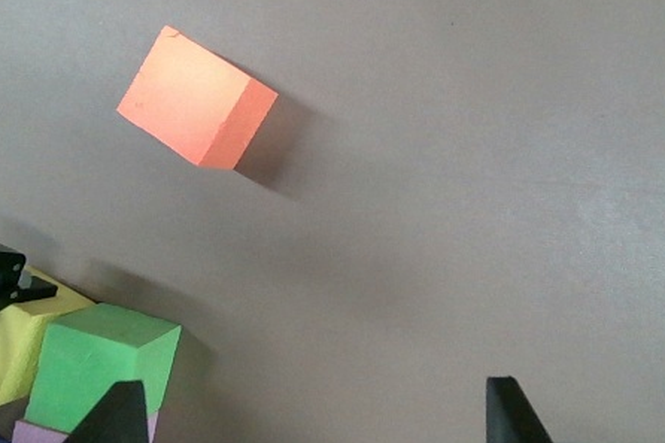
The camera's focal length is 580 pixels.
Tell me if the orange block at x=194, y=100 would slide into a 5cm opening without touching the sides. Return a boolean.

false

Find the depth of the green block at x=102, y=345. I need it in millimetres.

331mm

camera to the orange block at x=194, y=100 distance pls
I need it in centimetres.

32.5cm

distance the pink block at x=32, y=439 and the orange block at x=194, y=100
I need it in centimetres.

22.0cm

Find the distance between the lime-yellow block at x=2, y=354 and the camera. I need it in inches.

13.3in

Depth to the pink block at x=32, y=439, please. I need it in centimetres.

33.4cm

